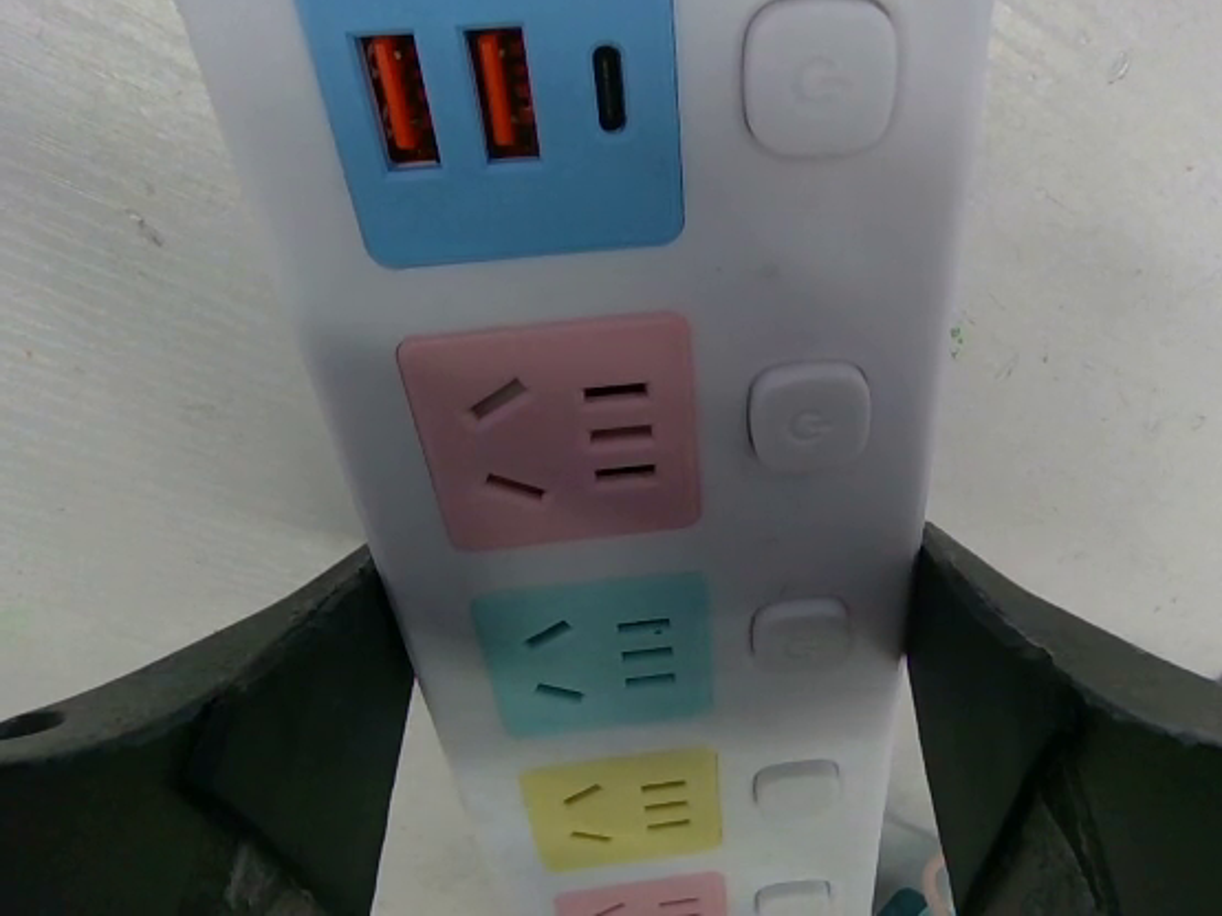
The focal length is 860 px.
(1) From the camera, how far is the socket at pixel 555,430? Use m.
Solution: Roughly 0.104 m.
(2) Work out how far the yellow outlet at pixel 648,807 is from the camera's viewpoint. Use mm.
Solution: Roughly 150 mm.
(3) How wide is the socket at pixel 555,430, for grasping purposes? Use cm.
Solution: Roughly 3.3 cm.
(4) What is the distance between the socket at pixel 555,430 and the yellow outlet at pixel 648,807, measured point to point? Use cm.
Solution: Roughly 8.3 cm.
